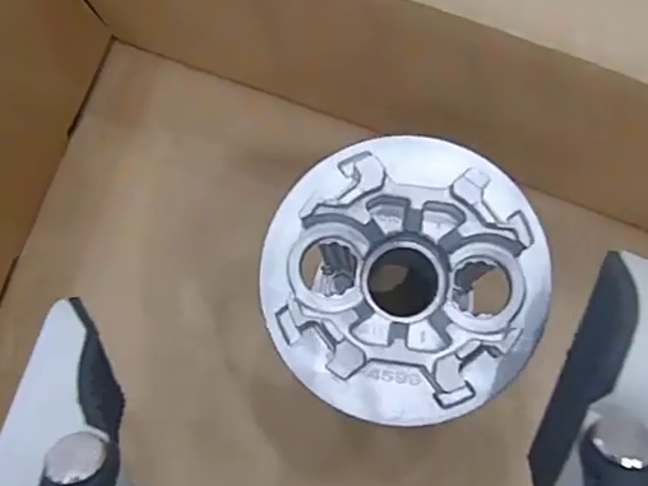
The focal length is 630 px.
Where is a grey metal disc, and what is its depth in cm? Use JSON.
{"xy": [407, 296], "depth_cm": 12.3}
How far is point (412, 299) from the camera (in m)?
0.123
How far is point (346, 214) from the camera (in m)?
0.121
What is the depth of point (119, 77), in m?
0.185
